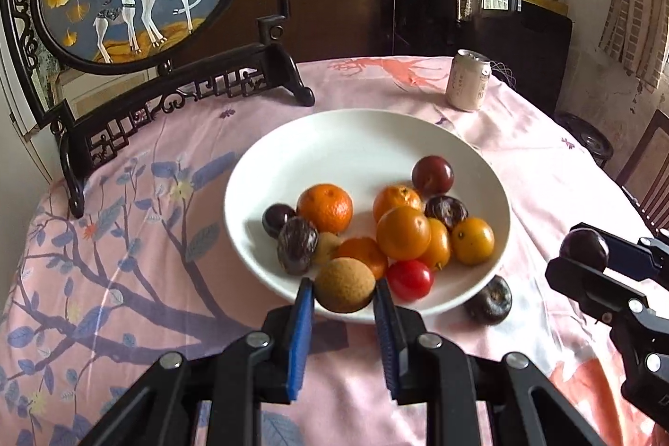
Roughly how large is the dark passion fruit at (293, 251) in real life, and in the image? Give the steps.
Real size: about 3.9 cm
Edge pixels: (287, 272), (304, 219)
Size in pixels = sqrt((304 - 287)^2 + (272 - 219)^2) = 56 px
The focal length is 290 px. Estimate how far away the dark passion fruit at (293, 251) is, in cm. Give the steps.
Distance from the camera = focal length * real size / size in pixels = 290 * 3.9 / 56 = 20.2 cm
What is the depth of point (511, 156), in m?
0.330
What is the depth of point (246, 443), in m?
0.041
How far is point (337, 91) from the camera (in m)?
0.446
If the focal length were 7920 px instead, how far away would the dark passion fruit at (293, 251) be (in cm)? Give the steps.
Distance from the camera = focal length * real size / size in pixels = 7920 * 3.9 / 56 = 551.6 cm
